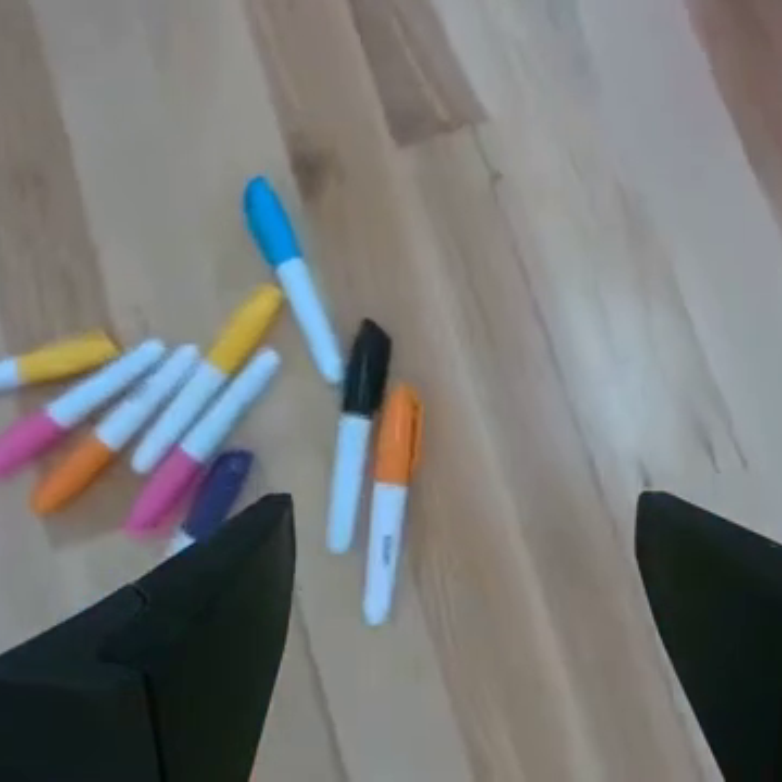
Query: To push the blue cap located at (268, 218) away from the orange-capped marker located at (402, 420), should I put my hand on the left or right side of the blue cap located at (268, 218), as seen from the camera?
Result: right
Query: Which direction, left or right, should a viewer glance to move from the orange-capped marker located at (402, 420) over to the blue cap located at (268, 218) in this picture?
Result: left
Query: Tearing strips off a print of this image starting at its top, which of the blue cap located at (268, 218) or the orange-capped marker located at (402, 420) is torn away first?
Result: the blue cap
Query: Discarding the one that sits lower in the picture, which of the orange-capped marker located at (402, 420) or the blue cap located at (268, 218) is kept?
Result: the blue cap
